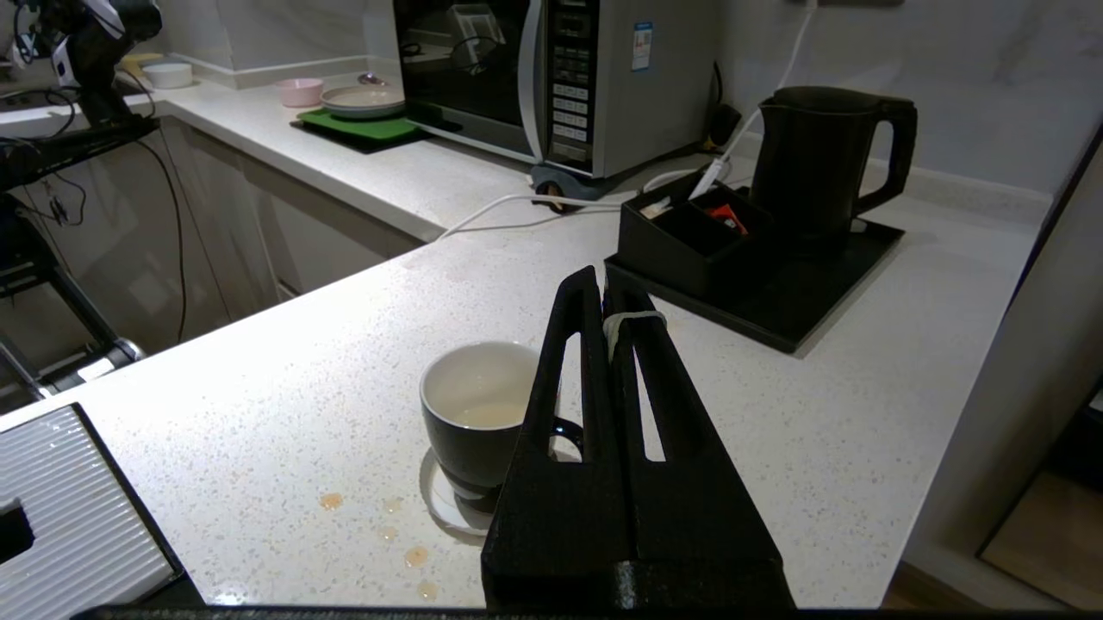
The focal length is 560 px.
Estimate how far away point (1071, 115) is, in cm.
73.3
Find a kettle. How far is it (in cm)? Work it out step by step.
Location: (821, 119)
Opposite edges: (822, 252), (841, 88)
Apparent span = sqrt((841 - 822)^2 + (252 - 88)^2) = 165 px
Actual span ≈ 19.3 cm
Depth = focal length * actual span / apparent span = 560 * 19.3 / 165 = 65.5 cm
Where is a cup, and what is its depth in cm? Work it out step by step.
Location: (476, 380)
Opposite edges: (449, 480), (488, 342)
Apparent span = sqrt((488 - 449)^2 + (480 - 342)^2) = 143 px
Actual span ≈ 9.8 cm
Depth = focal length * actual span / apparent span = 560 * 9.8 / 143 = 38.4 cm
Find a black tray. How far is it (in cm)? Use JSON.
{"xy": [775, 311], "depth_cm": 60.2}
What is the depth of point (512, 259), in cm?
70.5
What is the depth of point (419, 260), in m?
0.700
